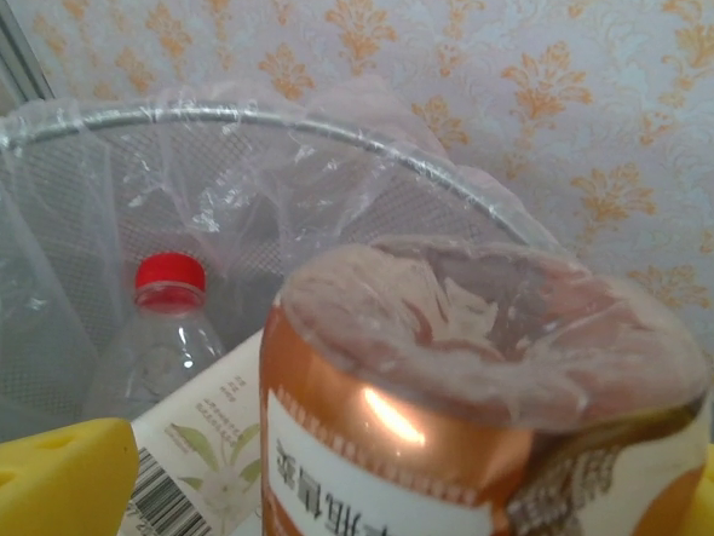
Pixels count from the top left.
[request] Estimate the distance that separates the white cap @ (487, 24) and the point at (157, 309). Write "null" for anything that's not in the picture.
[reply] null
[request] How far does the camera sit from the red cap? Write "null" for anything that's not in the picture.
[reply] About 20.9 cm.
